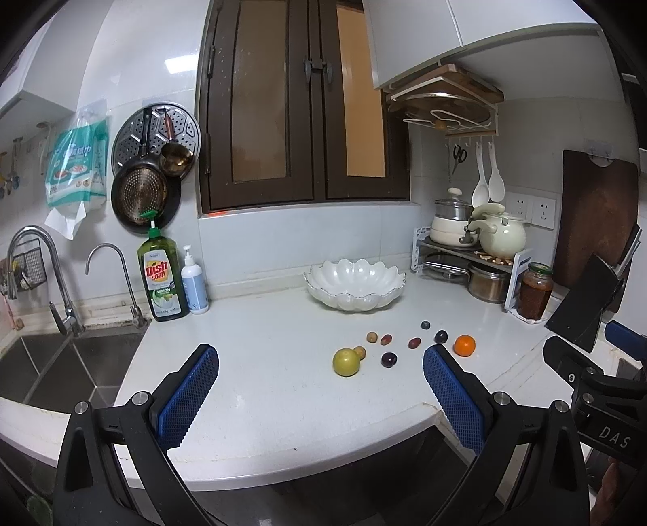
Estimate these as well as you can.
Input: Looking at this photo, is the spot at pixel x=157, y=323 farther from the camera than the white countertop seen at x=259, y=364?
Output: Yes.
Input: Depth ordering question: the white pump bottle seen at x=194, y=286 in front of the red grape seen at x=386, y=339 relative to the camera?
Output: No.
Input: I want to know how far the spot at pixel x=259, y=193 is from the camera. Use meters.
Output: 0.74 meters.
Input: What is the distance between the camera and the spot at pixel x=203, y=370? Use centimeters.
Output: 9 centimeters.
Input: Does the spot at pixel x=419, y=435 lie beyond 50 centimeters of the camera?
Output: No.
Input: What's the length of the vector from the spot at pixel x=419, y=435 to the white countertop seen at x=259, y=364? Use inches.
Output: 12 inches.
